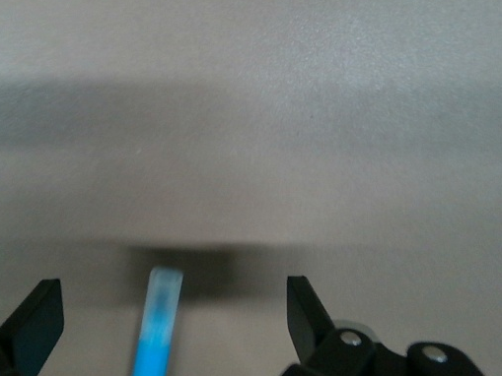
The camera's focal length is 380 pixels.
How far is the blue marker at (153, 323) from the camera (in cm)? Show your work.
Real span ≈ 1.4 cm
Edges: (142, 322), (172, 327)
Span in pixels = √((172 − 142)² + (327 − 322)²) = 30 px
Depth = focal length × real span / span in pixels = 380 × 1.4 / 30 = 17.7 cm
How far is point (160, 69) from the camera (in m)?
0.17
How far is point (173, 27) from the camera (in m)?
0.16
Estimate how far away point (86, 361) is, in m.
0.19
